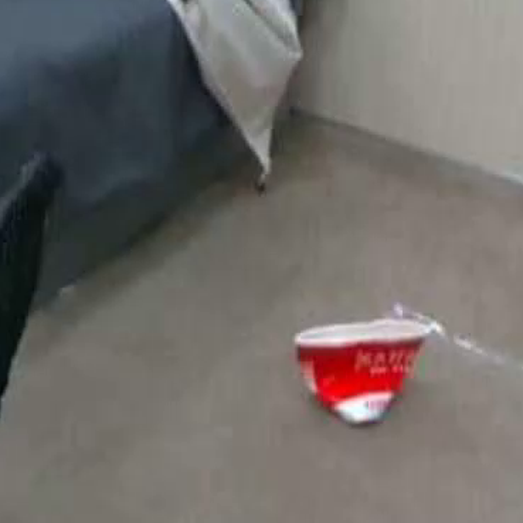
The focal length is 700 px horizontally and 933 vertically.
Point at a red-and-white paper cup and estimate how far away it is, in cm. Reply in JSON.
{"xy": [355, 366], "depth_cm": 79.5}
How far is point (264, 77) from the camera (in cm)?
110.7
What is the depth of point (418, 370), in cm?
87.8
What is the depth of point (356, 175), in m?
1.27
